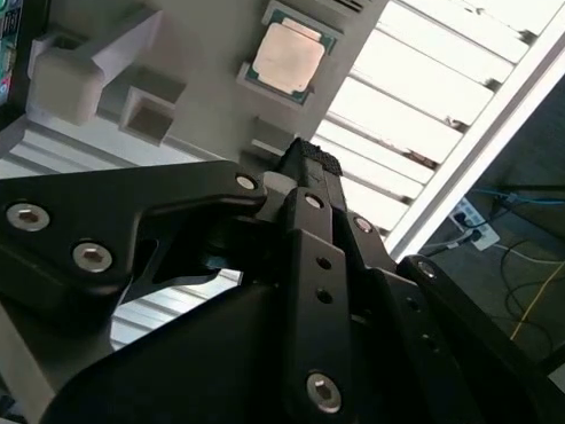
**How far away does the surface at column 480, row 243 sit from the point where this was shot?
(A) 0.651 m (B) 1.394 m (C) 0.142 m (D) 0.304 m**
(B) 1.394 m

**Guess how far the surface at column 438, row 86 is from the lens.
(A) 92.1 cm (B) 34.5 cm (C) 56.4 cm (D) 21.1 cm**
(B) 34.5 cm

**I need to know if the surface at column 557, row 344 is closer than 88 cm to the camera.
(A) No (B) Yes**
(A) No

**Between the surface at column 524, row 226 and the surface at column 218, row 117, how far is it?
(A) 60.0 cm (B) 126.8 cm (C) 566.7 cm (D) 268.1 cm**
(B) 126.8 cm

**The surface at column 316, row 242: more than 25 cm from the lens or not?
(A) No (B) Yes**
(A) No

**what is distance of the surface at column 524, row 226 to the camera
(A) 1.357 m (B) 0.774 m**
(A) 1.357 m

